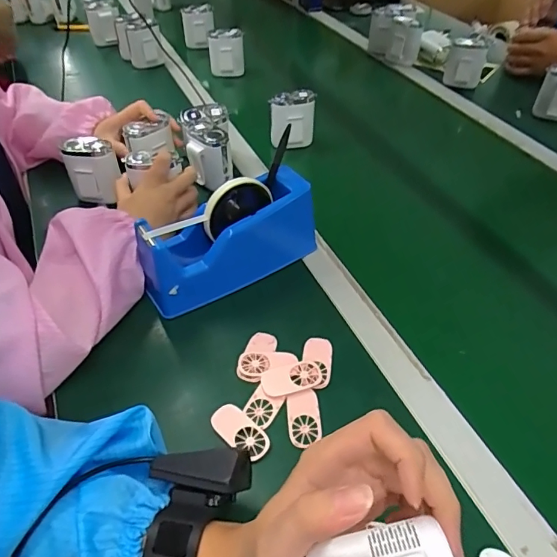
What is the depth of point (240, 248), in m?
0.489
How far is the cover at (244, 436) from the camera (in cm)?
40.7
